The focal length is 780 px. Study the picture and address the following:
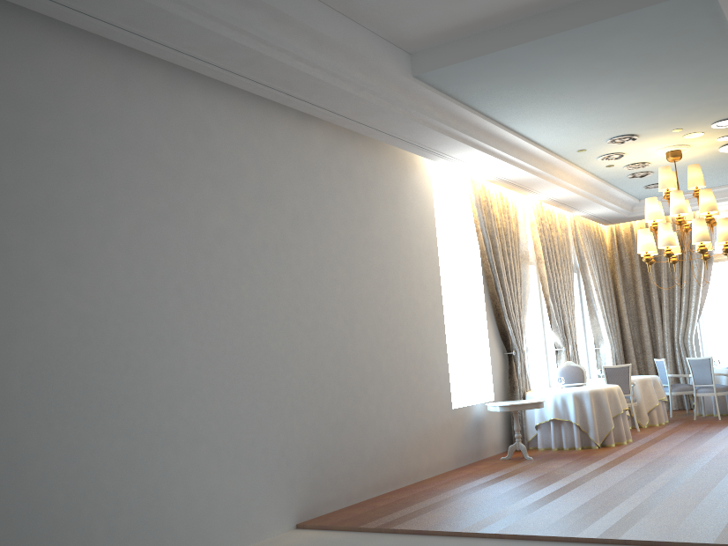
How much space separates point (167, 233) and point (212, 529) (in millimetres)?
2484

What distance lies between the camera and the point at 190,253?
674cm

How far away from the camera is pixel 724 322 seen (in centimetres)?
2200

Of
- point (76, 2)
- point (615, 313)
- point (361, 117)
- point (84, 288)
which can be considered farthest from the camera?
point (615, 313)

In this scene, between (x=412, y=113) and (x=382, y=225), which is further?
(x=382, y=225)

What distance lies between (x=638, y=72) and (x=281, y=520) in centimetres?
589

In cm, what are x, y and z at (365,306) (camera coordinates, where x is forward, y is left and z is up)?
(894, -2, -39)

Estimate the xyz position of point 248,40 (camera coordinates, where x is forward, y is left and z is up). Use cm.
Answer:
(630, 94, 188)

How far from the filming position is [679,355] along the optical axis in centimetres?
1608

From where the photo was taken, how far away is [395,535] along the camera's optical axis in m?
6.77

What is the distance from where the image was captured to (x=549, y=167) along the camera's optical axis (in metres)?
11.9

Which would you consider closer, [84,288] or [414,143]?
[84,288]

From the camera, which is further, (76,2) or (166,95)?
(166,95)

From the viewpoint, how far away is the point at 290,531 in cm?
734

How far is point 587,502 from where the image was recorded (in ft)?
24.0

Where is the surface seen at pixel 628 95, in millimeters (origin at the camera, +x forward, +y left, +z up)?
(9061, -3112, 2087)

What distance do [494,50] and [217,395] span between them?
413 cm

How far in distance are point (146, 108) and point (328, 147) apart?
2609 mm

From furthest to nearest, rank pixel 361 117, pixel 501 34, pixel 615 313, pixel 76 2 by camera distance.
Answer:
pixel 615 313 → pixel 361 117 → pixel 501 34 → pixel 76 2

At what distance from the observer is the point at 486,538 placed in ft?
20.9

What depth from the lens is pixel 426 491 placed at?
8.66 metres

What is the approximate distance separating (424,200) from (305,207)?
107 inches

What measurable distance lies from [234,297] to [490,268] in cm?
564
